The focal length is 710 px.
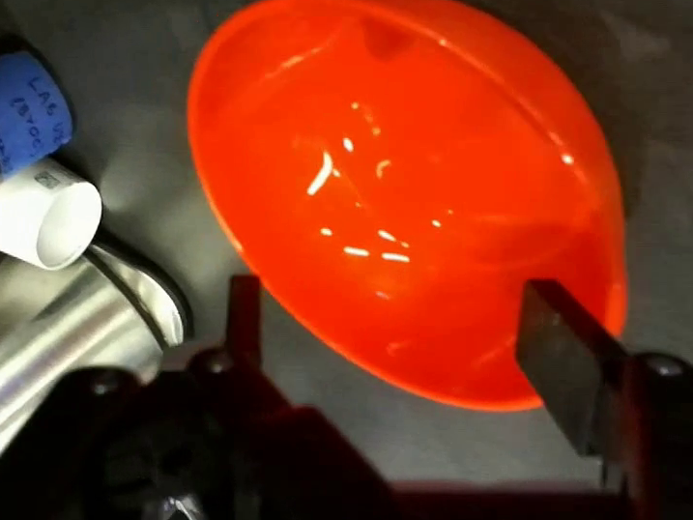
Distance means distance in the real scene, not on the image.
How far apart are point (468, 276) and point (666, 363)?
119 mm

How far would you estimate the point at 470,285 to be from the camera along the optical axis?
0.810 ft

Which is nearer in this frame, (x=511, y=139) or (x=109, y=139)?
(x=511, y=139)

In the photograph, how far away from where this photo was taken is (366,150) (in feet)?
0.804

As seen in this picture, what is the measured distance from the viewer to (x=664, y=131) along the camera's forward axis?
188 mm

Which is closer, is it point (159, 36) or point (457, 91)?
point (457, 91)

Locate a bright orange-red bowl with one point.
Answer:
(371,163)

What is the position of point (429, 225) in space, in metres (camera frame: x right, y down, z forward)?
(0.028, -0.012, 0.250)

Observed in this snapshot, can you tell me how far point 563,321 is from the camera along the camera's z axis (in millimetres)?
148

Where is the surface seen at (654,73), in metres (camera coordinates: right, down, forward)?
(0.074, -0.045, 0.180)

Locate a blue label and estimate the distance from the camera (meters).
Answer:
(17, 112), 0.334 meters

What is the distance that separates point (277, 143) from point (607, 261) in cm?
11.9

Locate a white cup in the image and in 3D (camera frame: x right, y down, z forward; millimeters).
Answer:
(32, 216), at (-174, -24, 376)

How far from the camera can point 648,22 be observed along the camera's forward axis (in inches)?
6.81

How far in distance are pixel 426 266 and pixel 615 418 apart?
0.425 ft

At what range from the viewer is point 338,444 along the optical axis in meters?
0.095

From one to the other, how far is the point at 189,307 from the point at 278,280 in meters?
0.194

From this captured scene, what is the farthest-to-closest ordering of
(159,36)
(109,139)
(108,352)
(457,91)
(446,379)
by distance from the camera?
(108,352) > (109,139) > (159,36) > (446,379) > (457,91)

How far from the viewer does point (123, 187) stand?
39.0cm

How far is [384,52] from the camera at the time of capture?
8.48 inches
